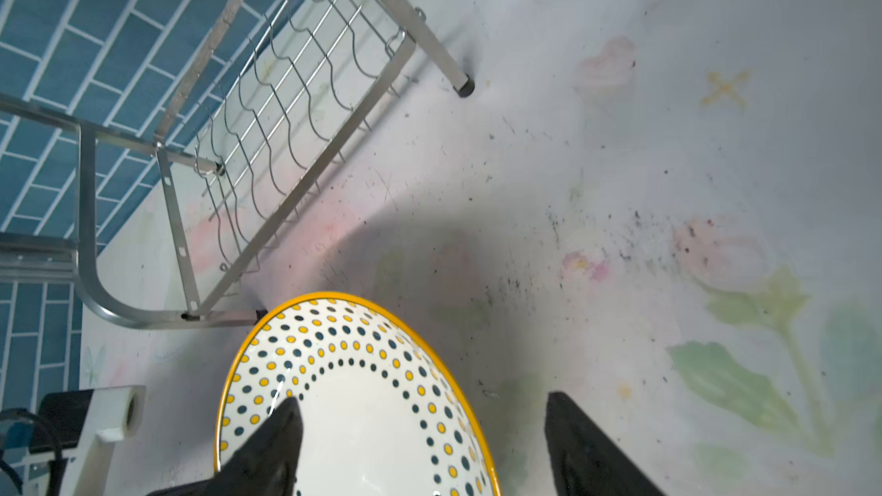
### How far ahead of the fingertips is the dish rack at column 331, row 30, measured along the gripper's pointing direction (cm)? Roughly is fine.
The dish rack at column 331, row 30 lies ahead of the gripper tips, along the gripper axis, by 39 centimeters.

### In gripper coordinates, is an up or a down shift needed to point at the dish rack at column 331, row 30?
In the gripper's frame, pointing straight at the dish rack at column 331, row 30 requires the gripper to move up.

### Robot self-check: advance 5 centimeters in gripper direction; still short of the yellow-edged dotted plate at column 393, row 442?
yep

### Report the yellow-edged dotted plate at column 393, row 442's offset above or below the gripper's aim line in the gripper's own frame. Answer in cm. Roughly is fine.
The up/down offset of the yellow-edged dotted plate at column 393, row 442 from the tool axis, in gripper coordinates, is 13 centimeters down.

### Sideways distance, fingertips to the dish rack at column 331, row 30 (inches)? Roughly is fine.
The left/right gap between the gripper fingers and the dish rack at column 331, row 30 measures 4 inches to the left.

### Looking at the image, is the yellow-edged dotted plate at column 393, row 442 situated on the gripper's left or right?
To line up with the yellow-edged dotted plate at column 393, row 442, the gripper must shift left.

